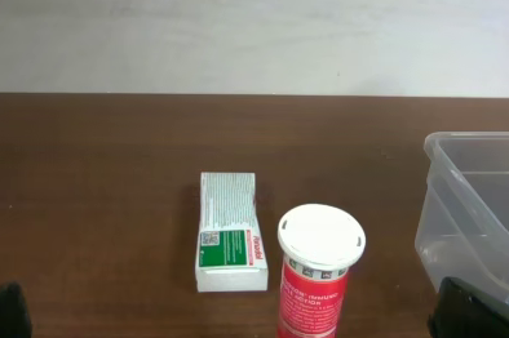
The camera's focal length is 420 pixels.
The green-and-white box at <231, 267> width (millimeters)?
45 millimeters

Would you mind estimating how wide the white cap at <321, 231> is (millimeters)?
33 millimeters

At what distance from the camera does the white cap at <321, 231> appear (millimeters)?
164 millimeters

